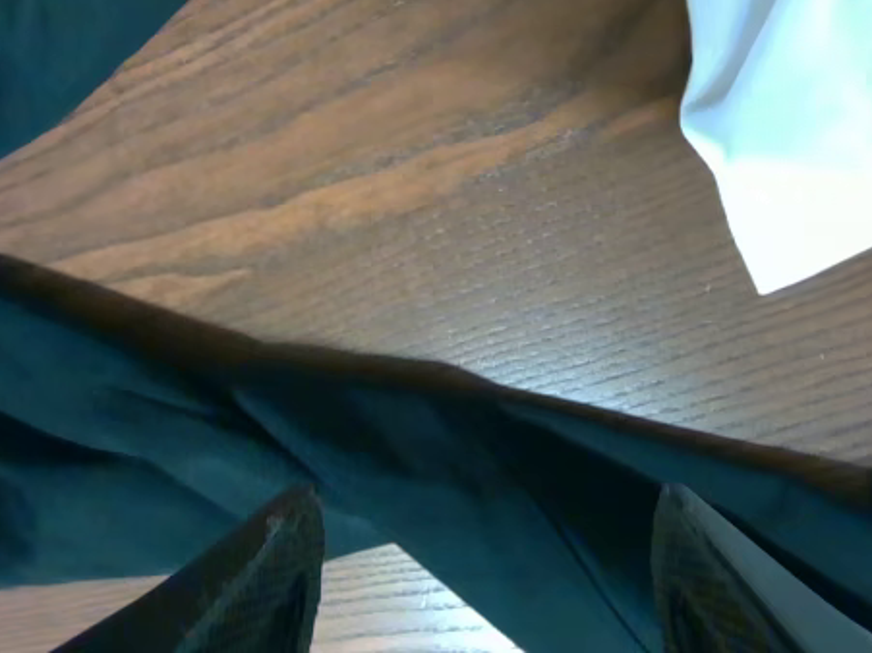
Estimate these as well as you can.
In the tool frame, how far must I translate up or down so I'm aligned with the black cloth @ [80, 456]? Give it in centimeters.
down by 9.9 cm
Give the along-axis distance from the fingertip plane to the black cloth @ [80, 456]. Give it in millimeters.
about 141 mm
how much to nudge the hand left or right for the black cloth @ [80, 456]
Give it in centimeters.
left by 17.5 cm
